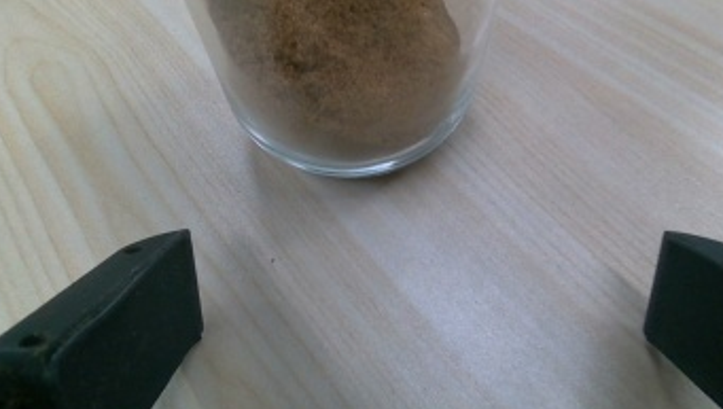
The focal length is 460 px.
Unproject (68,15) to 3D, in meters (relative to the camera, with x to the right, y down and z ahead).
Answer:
(-0.123, -0.079, 0.201)

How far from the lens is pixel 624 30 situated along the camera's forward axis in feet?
0.588

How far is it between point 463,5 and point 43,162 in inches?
5.79

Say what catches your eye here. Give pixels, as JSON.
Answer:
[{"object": "jar", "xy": [342, 60]}]

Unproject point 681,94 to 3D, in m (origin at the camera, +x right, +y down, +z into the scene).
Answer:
(0.116, -0.040, 0.162)

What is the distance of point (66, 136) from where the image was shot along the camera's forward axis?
0.550 feet

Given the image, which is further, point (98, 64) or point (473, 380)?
point (98, 64)

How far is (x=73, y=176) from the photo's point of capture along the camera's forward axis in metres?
0.159

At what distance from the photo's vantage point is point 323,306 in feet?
0.432

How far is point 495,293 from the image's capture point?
0.130 meters

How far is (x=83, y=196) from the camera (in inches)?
6.10

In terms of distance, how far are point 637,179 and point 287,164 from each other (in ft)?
0.378

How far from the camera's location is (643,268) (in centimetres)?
13.1

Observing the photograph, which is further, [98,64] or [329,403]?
[98,64]

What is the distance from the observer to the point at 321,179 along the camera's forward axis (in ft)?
0.503

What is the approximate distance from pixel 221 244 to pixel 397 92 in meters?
0.070

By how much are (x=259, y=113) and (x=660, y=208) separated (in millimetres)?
126

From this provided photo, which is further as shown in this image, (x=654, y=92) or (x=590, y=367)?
(x=654, y=92)
